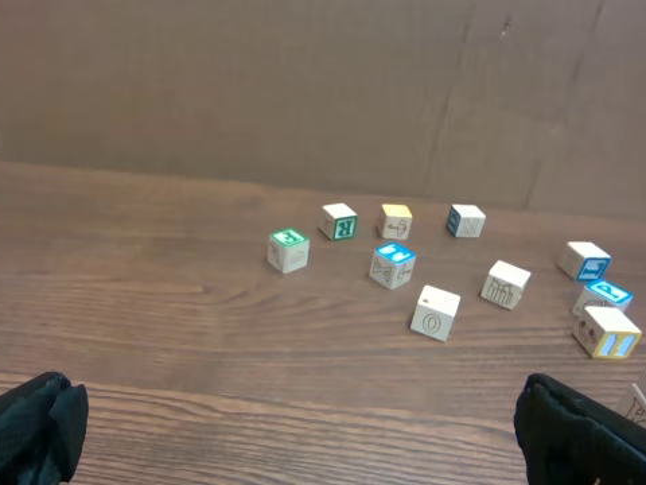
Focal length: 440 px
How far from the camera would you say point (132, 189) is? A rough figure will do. 22 inches
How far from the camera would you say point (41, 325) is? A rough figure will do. 13 inches
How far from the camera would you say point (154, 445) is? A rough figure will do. 10 inches
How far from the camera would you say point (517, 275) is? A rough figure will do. 17 inches
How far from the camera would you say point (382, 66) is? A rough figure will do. 22 inches
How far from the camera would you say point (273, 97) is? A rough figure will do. 23 inches
